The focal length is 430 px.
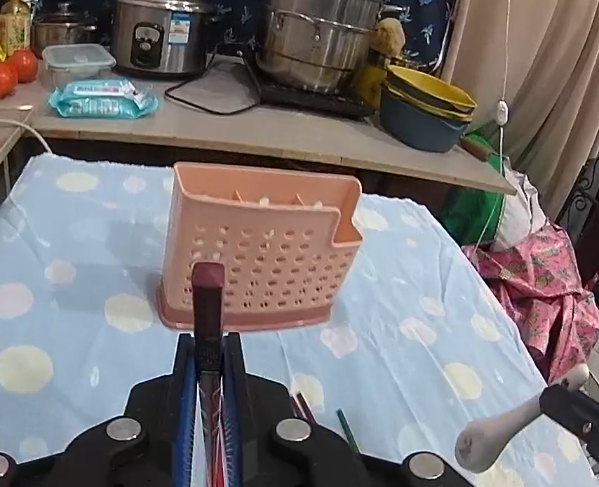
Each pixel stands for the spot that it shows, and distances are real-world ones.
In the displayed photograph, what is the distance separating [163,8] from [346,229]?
70.3 cm

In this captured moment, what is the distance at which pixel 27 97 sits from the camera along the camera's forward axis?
0.700 m

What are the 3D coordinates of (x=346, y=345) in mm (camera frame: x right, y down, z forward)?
(52, 106, 443)

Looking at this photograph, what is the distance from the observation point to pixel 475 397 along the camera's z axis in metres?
0.435

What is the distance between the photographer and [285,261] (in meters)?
0.387

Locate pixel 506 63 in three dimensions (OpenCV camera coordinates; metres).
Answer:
(0.688, -0.550, 1.180)

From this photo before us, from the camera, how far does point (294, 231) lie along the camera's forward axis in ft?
1.210

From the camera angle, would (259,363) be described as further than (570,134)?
No

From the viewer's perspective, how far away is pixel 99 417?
11.68 inches

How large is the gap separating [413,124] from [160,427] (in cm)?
95.1

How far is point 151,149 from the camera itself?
70.9 cm

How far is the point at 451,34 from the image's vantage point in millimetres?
1170

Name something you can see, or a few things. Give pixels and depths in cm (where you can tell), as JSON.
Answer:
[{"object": "pink utensil holder", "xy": [258, 244], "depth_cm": 36.4}, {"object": "dark red chopstick", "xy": [208, 311]}]

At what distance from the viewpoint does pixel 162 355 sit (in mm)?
366

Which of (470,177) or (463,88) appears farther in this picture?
(463,88)

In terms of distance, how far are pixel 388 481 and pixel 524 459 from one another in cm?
42.6

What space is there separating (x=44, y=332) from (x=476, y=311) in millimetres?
531

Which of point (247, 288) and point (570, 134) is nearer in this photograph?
point (247, 288)
